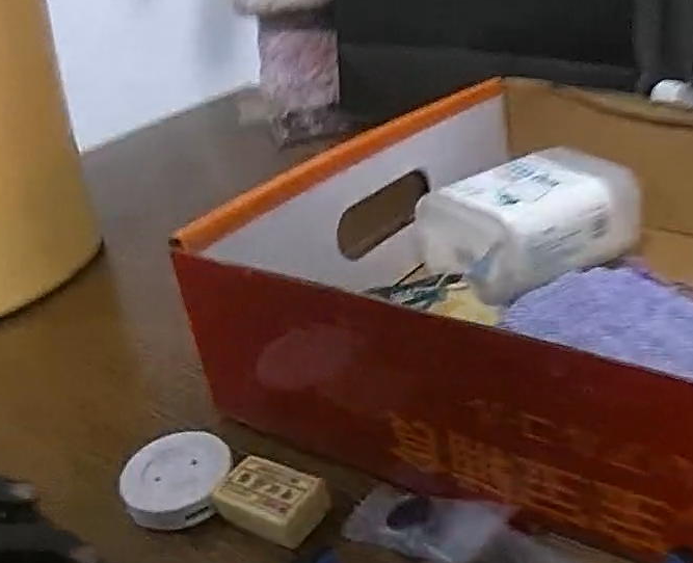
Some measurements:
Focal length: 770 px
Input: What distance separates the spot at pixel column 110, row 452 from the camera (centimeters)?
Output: 27.8 centimeters.
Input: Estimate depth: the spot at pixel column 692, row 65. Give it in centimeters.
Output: 51.2 centimeters.
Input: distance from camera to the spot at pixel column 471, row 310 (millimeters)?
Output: 287 millimeters.
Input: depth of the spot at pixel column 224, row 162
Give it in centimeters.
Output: 57.3 centimeters.
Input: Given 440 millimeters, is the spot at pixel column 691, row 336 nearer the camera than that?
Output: Yes.
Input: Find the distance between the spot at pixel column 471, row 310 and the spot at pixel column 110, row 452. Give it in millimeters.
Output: 147 millimeters.
